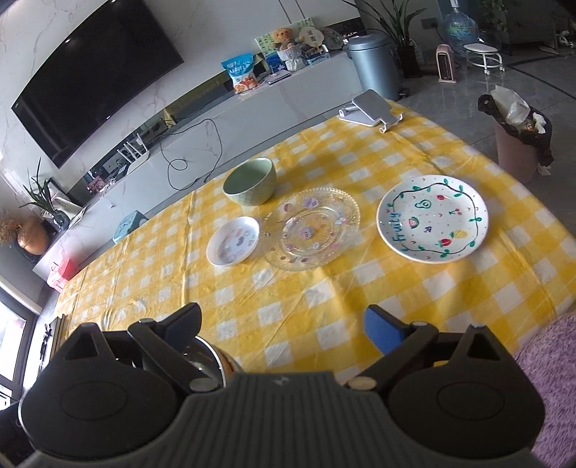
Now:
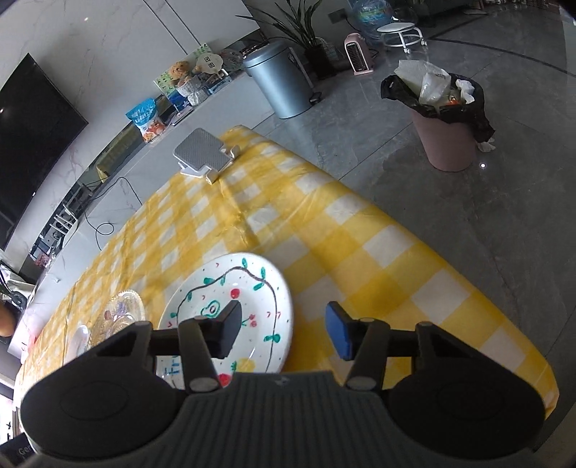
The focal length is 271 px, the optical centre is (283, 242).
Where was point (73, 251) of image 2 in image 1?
[137, 180]
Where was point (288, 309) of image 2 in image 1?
[483, 205]
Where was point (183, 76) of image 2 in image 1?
[285, 42]
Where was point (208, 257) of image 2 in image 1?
[406, 176]
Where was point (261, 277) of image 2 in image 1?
[459, 190]
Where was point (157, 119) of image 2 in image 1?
[252, 74]
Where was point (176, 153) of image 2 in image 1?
[356, 101]
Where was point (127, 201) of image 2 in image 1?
[208, 143]
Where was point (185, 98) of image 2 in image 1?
[283, 62]
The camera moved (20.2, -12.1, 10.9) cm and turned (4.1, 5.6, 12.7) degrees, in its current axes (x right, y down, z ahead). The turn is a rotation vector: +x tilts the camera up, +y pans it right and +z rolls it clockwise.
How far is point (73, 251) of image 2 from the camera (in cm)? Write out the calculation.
Same point in image 1: (137, 180)
Lens distortion: too large to triangulate
Depth ≈ 133.5 cm
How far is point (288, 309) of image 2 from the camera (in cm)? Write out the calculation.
Same point in image 1: (483, 205)
Lens distortion: too large to triangulate
Depth ≈ 17.9 cm
